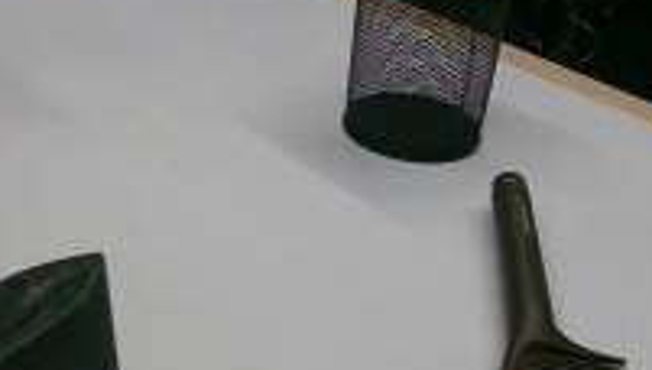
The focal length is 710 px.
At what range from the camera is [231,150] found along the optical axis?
0.383 m

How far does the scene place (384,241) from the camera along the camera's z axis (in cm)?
31.9

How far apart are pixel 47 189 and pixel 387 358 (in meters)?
0.180

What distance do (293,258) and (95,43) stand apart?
27.0 cm

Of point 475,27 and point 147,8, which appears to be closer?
point 475,27

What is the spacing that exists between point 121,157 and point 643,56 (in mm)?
1909

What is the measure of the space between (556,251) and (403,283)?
0.082 metres

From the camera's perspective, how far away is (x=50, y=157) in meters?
0.360

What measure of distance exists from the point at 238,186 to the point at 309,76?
0.157m

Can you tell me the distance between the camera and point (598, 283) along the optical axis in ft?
0.991

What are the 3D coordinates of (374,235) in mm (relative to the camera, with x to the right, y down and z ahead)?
(23, 23, 323)

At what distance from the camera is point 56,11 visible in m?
0.547

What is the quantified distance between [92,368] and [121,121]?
0.339 m

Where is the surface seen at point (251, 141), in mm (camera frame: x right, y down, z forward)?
(-40, -23, 395)

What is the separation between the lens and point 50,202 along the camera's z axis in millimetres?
326

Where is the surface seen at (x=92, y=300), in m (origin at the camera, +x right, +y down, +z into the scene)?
(-0.025, 0.013, 0.079)

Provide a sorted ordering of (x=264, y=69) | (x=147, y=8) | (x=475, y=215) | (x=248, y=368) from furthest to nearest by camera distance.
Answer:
(x=147, y=8), (x=264, y=69), (x=475, y=215), (x=248, y=368)

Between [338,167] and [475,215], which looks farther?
[338,167]

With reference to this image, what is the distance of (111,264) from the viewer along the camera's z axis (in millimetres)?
290

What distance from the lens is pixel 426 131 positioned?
0.380 metres

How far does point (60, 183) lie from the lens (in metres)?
0.341

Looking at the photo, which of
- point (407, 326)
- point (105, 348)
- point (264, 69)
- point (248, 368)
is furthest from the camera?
point (264, 69)
